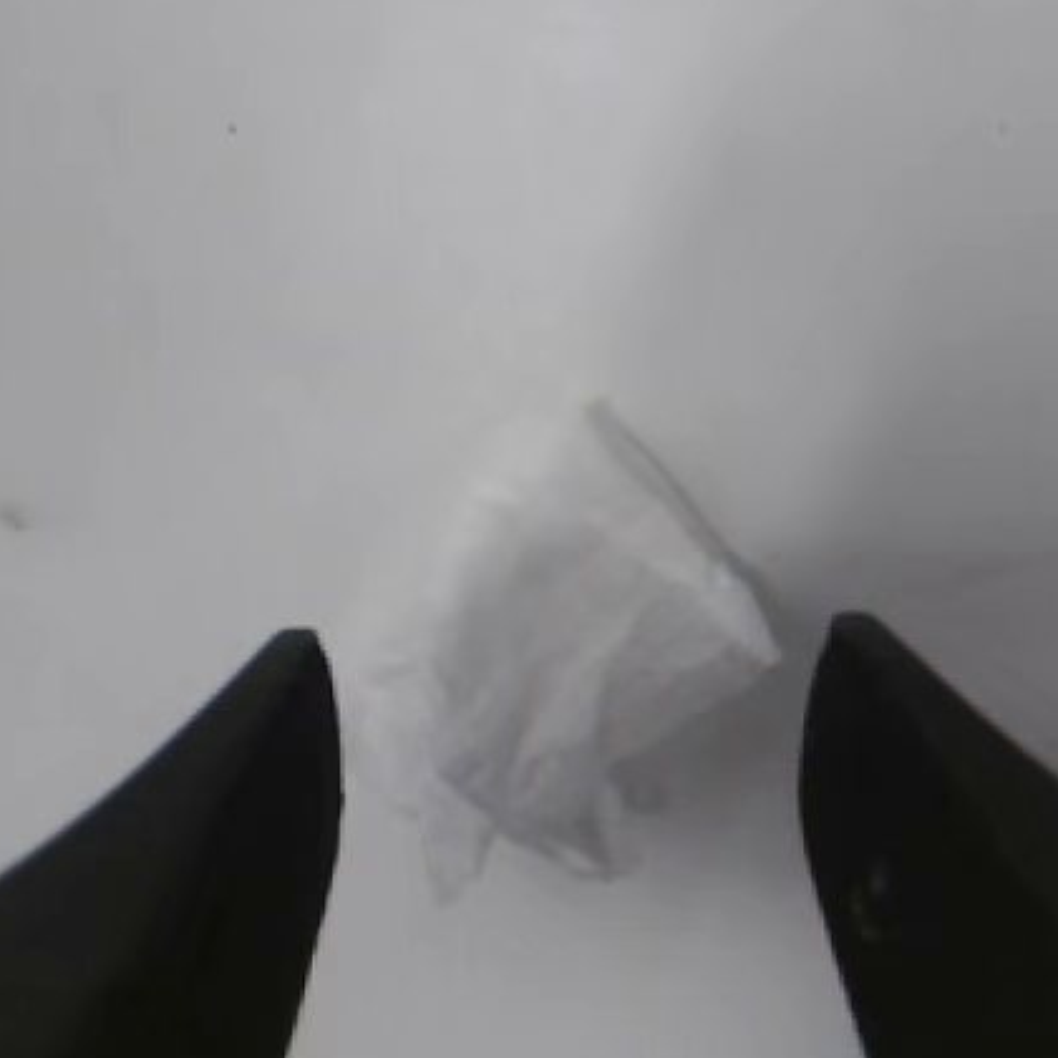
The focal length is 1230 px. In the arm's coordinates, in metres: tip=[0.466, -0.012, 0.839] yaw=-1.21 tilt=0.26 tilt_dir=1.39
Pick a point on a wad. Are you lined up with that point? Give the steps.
Wad: at (568, 648)
Going straight down, the gripper lands at: (656, 527)
Offset right in the image ≈ -0.013 m
Offset up in the image ≈ -0.020 m
Image right, in the arm's axes = (cos(yaw), sin(yaw)) = (cos(-1.21), sin(-1.21)) = (0.353, -0.936)
Image up, in the arm's axes = (-sin(yaw), cos(yaw)) = (0.936, 0.353)
Move = offset right × image right + offset up × image up = -0.013 × (0.353, -0.936) + (-0.020) × (0.936, 0.353) = (-0.023, 0.005) m
Goal = tip + move = (0.466, -0.012) + (-0.023, 0.005) = (0.443, -0.007) m
Distance to move = √((-0.023)² + 0.005²) = 0.024 m
Lined up (within 0.02 m)? 0.024 ≥ 0.02, so no
